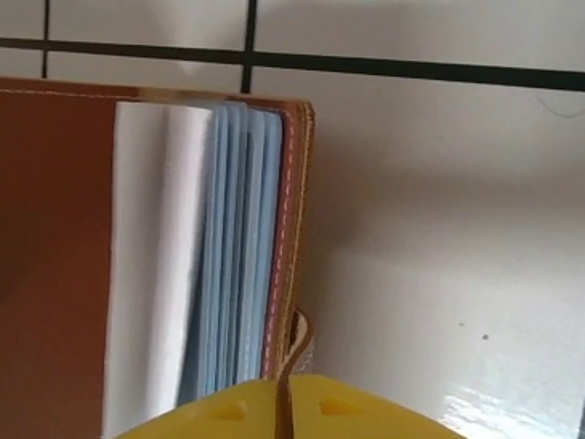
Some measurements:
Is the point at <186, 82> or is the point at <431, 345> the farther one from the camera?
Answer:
The point at <186, 82>
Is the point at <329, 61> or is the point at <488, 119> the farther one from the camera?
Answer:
The point at <329, 61>
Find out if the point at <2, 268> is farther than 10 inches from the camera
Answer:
No
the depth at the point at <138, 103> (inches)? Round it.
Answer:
About 6 inches
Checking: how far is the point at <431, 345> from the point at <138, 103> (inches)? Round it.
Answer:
About 3 inches
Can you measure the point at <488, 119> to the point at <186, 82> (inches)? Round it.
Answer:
About 4 inches
